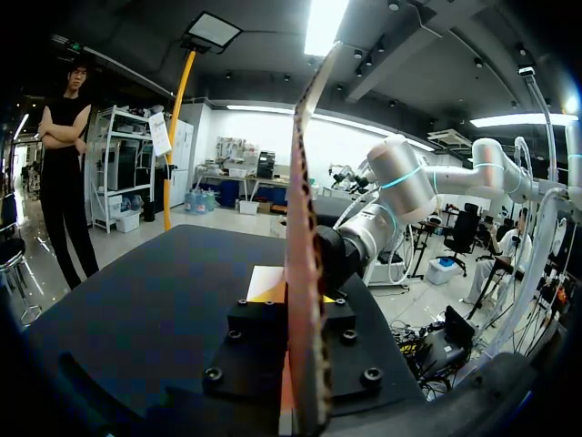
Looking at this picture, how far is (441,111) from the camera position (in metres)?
3.22

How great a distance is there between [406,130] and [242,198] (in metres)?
4.74

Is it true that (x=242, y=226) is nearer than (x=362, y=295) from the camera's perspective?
No

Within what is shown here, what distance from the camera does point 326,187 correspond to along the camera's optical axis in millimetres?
4776

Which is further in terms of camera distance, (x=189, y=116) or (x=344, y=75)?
(x=189, y=116)

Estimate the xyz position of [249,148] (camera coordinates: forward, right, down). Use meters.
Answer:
(4.707, -1.114, -1.681)

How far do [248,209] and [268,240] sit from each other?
348.2cm

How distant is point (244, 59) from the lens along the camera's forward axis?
3059 millimetres

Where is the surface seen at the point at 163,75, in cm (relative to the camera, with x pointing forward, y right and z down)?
(250.7, -269.2, -288.3)

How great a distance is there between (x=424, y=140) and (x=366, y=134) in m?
1.81

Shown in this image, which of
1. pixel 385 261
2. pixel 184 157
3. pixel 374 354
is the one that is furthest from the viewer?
pixel 184 157

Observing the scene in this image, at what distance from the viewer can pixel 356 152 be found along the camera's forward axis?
4.78 m

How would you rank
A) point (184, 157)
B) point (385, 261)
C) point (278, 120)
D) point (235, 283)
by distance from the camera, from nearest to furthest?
point (235, 283) → point (385, 261) → point (184, 157) → point (278, 120)

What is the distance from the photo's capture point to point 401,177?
1.060ft

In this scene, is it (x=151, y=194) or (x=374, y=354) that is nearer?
(x=374, y=354)

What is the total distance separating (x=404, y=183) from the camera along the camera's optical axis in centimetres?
32.3

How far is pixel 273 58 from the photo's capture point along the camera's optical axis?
300.0 centimetres

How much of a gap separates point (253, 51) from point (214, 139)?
2.62 meters

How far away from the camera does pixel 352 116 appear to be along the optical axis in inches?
167.56

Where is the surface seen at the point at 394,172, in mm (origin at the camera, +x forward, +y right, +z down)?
(328, 196, -79)

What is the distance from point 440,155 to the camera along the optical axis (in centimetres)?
479.7

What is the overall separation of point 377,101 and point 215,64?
4.16 meters

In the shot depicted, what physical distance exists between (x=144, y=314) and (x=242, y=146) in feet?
16.32
